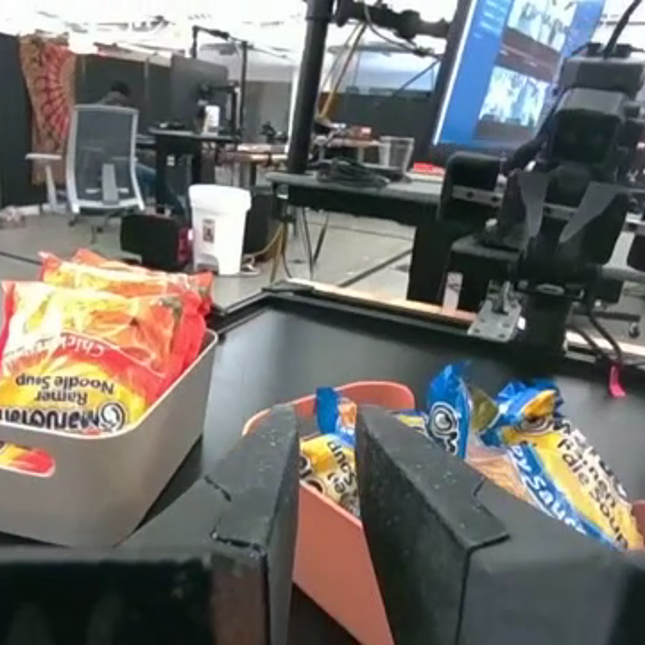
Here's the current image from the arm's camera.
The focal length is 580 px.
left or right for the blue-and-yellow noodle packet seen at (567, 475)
right
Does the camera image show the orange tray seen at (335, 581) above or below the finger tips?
below
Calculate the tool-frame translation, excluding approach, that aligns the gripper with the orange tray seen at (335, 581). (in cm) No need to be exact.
right by 2 centimeters and down by 16 centimeters
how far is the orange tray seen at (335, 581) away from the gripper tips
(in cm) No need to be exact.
about 21 centimeters
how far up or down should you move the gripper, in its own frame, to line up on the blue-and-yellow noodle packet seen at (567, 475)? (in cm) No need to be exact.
down by 10 centimeters
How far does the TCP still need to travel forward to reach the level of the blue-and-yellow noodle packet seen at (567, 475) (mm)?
about 131 millimeters
